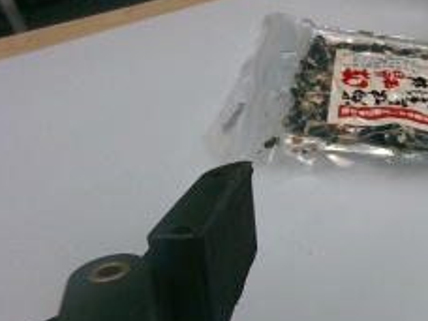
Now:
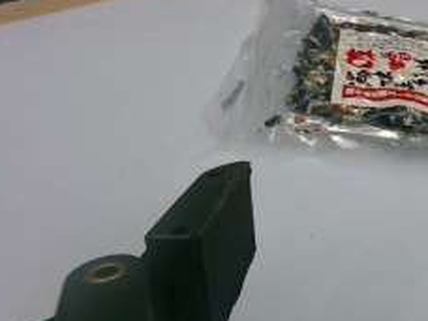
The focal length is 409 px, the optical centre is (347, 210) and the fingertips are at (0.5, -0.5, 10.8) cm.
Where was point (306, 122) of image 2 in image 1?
[304, 143]
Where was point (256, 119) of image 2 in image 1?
[255, 140]
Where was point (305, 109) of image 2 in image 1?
[302, 130]
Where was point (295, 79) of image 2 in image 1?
[293, 101]
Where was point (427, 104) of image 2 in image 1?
[420, 121]
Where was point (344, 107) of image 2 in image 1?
[340, 127]
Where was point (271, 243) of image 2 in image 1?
[270, 259]
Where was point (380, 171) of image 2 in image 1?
[375, 188]
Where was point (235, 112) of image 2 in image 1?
[235, 134]
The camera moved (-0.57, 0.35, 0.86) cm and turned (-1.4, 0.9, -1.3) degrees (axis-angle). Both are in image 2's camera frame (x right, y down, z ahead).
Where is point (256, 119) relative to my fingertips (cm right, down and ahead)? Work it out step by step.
In image 1: (255, 140)
Lens distortion: small
Corrected for the turn = (255, 140) rotated by (1.4, -0.9, 1.3) degrees = (250, 127)
Parallax in y = 127 - 119 = 8 px, too small to triangulate
Estimated depth ≈ 25.4 cm
Right of the camera = (x - centre x) × depth / focal length = (256 - 347) × 25.4 / 409 = -5.7 cm
Down from the camera = (y - centre y) × depth / focal length = (119 - 210) × 25.4 / 409 = -5.7 cm
From the fingertips = (right, down, depth) - fingertips = (-5.7, -5.7, 25.4) - (0.5, -0.5, 10.8) = (-6.2, -5.2, 14.6) cm
If I closed now, would that point be between the fingertips? no
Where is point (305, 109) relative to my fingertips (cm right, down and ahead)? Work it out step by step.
In image 1: (302, 130)
Lens distortion: small
Corrected for the turn = (302, 130) rotated by (1.4, -0.9, 1.3) degrees = (297, 118)
Parallax in y = 118 - 109 = 9 px, too small to triangulate
Estimated depth ≈ 25.6 cm
Right of the camera = (x - centre x) × depth / focal length = (305 - 347) × 25.6 / 409 = -2.6 cm
Down from the camera = (y - centre y) × depth / focal length = (109 - 210) × 25.6 / 409 = -6.3 cm
From the fingertips = (right, down, depth) - fingertips = (-2.6, -6.3, 25.6) - (0.5, -0.5, 10.8) = (-3.1, -5.8, 14.8) cm
If I closed now, would that point be between the fingertips? no
